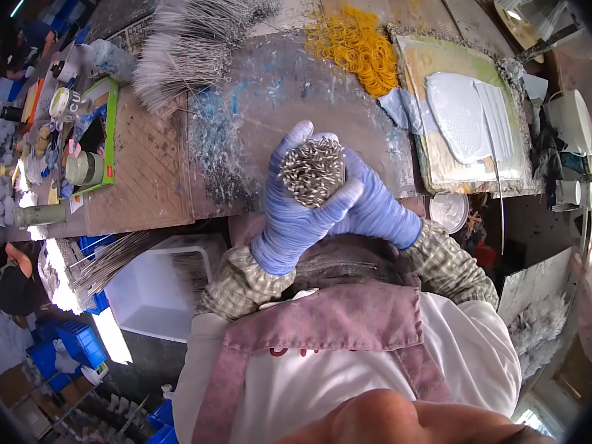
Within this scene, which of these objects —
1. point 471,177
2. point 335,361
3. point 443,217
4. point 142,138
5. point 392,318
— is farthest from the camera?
point 443,217

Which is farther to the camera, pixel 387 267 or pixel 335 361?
pixel 387 267

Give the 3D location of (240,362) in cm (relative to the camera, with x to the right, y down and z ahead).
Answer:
(-6.0, 15.5, 21.0)

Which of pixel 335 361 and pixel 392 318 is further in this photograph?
pixel 392 318

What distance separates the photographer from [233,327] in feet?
0.895

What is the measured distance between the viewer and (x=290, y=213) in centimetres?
22.9

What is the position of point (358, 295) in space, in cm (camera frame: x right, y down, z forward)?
(8.3, 9.8, 28.4)

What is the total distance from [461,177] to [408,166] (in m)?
0.125

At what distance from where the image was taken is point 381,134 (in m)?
0.400

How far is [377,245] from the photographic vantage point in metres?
0.475

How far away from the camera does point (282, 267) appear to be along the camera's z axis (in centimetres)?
27.6

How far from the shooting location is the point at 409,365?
177mm

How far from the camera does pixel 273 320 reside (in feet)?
0.875

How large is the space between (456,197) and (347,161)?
0.719 m

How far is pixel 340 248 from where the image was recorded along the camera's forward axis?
0.437m

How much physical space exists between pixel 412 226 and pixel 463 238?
2.531 feet

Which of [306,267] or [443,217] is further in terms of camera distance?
[443,217]

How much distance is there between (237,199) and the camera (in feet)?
1.407

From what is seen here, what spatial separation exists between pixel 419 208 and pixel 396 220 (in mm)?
254

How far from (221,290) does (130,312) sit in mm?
1004

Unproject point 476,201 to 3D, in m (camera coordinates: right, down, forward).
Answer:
(0.854, -0.088, 0.822)

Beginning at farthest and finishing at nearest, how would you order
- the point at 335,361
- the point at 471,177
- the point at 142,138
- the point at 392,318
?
the point at 142,138 > the point at 471,177 > the point at 392,318 > the point at 335,361

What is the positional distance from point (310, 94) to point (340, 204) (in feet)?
0.962
